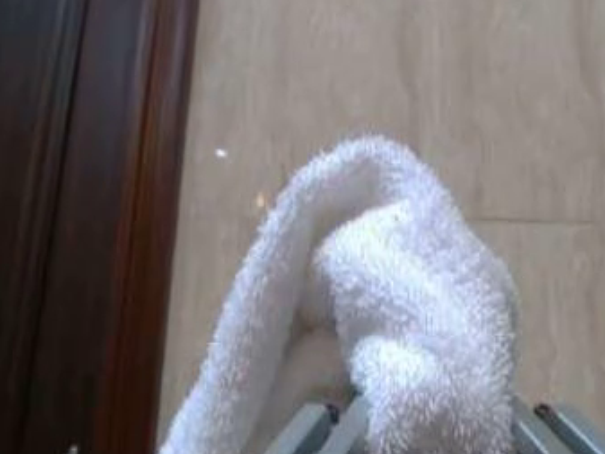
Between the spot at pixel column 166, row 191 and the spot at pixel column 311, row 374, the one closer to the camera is the spot at pixel column 311, row 374.
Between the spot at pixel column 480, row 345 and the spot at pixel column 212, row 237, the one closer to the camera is the spot at pixel column 480, row 345.
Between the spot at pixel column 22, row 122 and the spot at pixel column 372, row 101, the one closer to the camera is the spot at pixel column 372, row 101.
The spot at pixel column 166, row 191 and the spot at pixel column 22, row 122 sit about 11.3 inches from each other.
